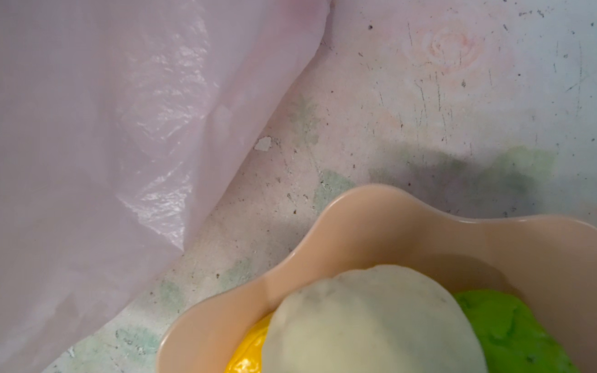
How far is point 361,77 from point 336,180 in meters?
0.071

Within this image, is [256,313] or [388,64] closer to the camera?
[256,313]

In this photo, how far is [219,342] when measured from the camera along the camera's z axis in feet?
0.461

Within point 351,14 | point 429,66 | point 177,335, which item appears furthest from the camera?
point 351,14

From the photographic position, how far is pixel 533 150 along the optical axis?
0.587ft

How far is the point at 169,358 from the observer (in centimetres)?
13.4

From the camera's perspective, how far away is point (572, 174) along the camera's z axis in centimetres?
17.0

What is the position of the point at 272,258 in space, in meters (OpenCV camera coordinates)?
(-0.015, 0.044, 0.203)

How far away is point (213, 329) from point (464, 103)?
19.4cm

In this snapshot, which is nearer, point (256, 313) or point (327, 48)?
point (256, 313)

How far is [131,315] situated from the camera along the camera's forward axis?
0.711ft

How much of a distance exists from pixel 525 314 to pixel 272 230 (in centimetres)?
14.9

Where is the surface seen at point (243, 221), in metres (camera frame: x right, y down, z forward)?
(-0.034, 0.023, 0.213)

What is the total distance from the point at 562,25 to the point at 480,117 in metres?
0.087

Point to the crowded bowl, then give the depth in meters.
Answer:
[579,254], 0.110 meters

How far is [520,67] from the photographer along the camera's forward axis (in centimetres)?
19.3

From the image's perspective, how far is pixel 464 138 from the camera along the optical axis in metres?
0.191

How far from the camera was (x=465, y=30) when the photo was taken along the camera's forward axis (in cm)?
20.7
